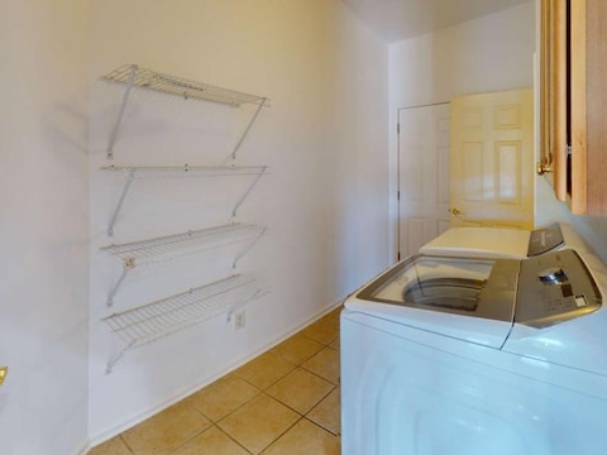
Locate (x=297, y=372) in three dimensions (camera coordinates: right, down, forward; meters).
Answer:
(-0.03, 0.96, 2.23)

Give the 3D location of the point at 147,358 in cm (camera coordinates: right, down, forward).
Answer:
(-82, 69, 179)

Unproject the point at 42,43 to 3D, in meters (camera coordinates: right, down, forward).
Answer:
(-0.98, -0.69, 1.31)

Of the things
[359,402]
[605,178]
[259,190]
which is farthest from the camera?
[259,190]

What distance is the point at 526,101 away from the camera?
3.08 meters

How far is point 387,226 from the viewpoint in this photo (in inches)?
164

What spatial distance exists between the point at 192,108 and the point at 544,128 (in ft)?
5.64

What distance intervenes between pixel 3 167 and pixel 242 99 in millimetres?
1267

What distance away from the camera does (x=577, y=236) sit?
1.47 metres

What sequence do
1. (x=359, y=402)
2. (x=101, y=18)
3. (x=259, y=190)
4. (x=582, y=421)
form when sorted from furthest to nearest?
(x=259, y=190) > (x=101, y=18) > (x=359, y=402) > (x=582, y=421)

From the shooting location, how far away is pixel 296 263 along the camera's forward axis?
2795 mm

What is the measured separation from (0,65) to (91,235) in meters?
0.71

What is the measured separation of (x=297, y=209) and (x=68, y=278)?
5.45 feet

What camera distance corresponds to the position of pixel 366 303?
1.03 m

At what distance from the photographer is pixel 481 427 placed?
0.80 metres

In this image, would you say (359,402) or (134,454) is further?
(134,454)

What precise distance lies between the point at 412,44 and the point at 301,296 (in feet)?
10.4

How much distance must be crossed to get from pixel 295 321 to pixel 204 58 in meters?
2.02

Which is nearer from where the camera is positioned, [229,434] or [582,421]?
[582,421]

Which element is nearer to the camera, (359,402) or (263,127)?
(359,402)

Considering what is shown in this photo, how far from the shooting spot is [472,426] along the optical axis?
2.66 ft

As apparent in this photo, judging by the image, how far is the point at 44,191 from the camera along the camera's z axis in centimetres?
134

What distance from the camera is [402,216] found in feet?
13.4
